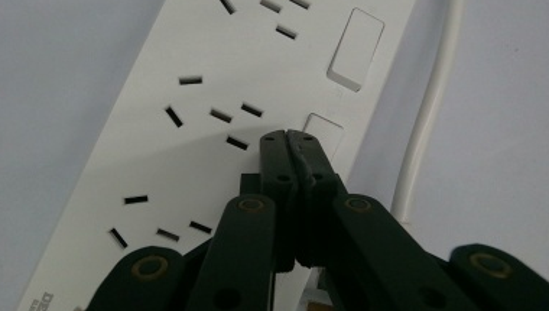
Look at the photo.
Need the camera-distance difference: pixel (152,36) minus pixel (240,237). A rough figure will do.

4 centimetres

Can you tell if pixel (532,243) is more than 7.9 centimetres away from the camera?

yes

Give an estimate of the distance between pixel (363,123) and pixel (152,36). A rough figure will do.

8 centimetres

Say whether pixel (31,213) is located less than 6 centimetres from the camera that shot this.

no

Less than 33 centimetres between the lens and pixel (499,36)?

yes

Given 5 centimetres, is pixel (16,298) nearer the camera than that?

no

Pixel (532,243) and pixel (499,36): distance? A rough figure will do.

10 centimetres

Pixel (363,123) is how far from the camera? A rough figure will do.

12 centimetres

